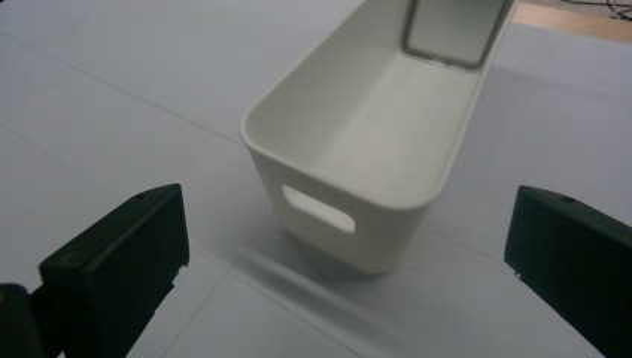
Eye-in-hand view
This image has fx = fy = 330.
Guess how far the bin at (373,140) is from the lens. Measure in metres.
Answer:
0.271 m
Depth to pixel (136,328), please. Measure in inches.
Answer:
2.6 in
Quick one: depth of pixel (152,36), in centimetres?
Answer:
39.6 cm
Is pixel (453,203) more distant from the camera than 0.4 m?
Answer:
no
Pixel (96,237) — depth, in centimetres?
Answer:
6.3 cm
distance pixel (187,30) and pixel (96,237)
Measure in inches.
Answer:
16.0 in
